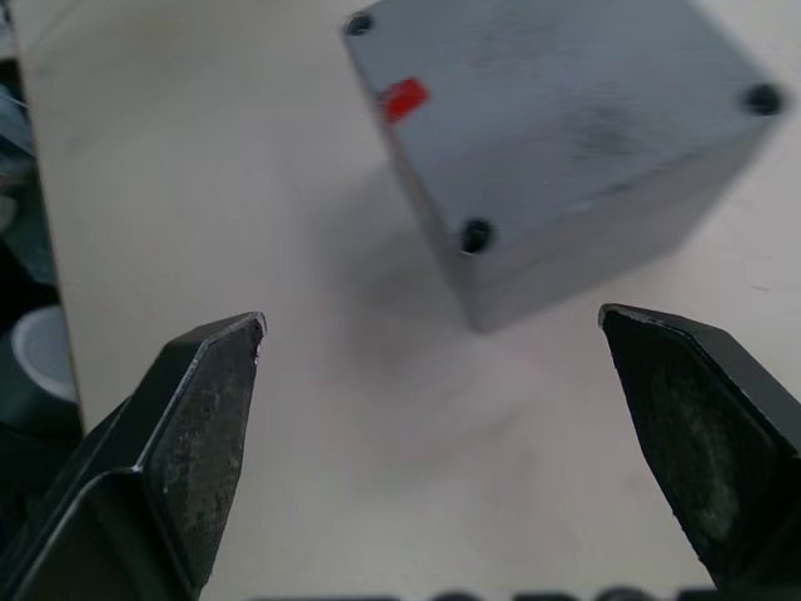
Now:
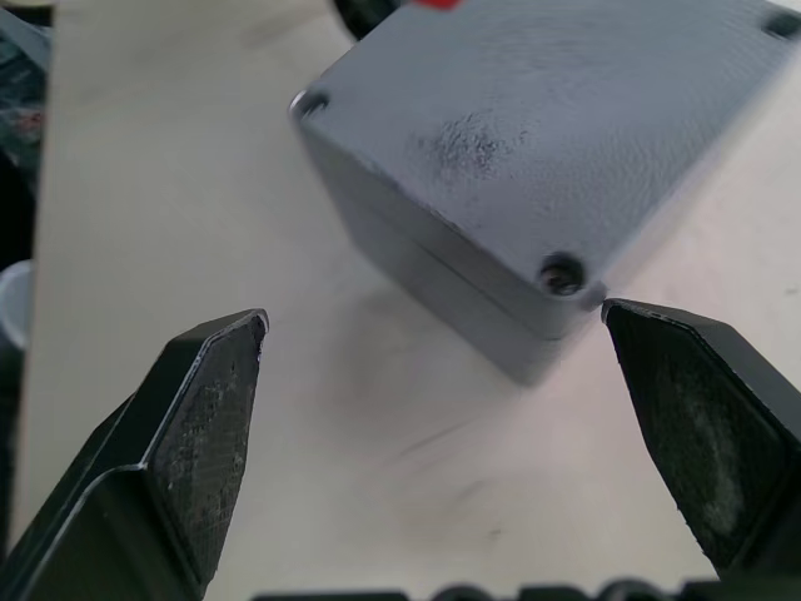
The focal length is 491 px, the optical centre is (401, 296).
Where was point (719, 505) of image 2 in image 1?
on the gripper
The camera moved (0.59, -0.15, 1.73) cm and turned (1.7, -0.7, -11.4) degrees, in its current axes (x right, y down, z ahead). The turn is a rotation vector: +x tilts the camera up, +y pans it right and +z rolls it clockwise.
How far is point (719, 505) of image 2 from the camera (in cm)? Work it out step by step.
Match in image 1: it moves with the camera, so can't triangulate
Depth by eye ≈ 6.8 cm
